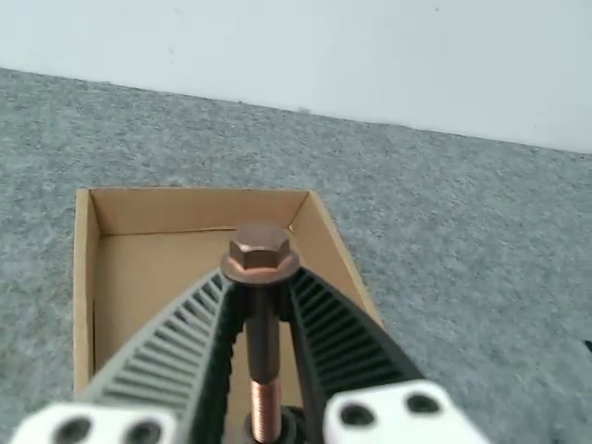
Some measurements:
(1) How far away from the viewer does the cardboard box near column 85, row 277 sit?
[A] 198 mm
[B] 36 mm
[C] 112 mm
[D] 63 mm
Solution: A
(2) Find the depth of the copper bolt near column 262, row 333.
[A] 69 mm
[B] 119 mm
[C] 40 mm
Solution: B
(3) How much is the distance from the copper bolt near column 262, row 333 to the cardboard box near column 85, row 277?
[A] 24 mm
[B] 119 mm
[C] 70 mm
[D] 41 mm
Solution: B
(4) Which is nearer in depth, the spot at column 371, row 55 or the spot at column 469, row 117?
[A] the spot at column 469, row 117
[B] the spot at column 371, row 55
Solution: B
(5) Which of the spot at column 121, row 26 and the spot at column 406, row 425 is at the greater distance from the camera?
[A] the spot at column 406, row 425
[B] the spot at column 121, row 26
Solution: B
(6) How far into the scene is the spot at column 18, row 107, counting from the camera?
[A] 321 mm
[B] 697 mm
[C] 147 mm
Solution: A
